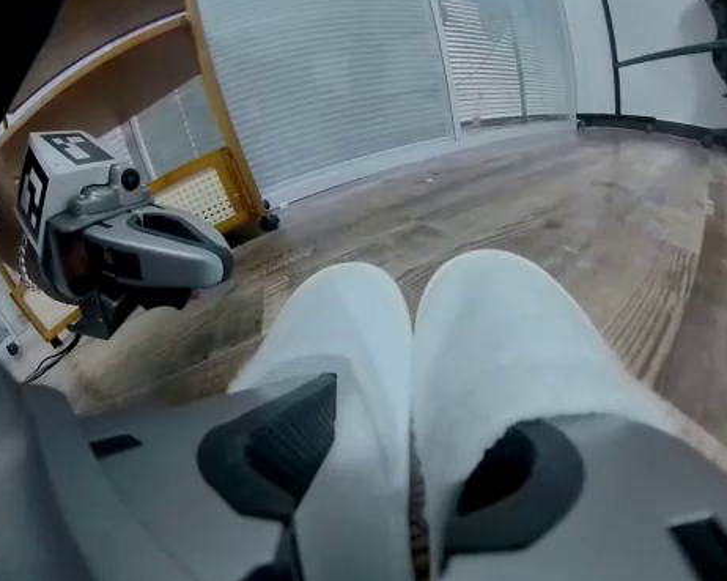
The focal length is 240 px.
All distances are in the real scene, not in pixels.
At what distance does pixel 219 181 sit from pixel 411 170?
0.49m

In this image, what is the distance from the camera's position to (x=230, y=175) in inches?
15.60

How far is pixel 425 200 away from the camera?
37.0 centimetres

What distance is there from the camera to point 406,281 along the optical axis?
209 mm

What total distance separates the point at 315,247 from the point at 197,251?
19.4 cm

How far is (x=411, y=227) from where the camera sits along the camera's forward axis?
298 mm

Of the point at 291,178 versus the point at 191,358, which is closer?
the point at 191,358

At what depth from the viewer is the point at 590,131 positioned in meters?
0.74

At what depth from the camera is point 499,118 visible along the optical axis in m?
0.78

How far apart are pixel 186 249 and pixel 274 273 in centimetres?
16.0

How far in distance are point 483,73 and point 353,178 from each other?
0.73m

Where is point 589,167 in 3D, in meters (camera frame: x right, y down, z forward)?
(0.461, -0.243, 0.319)

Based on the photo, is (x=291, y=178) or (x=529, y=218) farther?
(x=291, y=178)

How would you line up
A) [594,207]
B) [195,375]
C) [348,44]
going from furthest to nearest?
[348,44]
[594,207]
[195,375]

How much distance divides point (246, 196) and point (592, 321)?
1.761 feet

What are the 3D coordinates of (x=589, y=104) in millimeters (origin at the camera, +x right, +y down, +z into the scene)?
(1477, -1202, 858)

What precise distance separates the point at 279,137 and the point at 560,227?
0.77m

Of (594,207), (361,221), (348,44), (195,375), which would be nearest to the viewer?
(195,375)

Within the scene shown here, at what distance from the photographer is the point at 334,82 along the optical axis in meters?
0.59

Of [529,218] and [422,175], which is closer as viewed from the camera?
[529,218]

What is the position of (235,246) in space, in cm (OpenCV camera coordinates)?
(-26.9, -8.6, 46.7)

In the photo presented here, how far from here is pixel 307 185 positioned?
0.71 metres

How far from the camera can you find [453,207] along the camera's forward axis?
1.041 feet
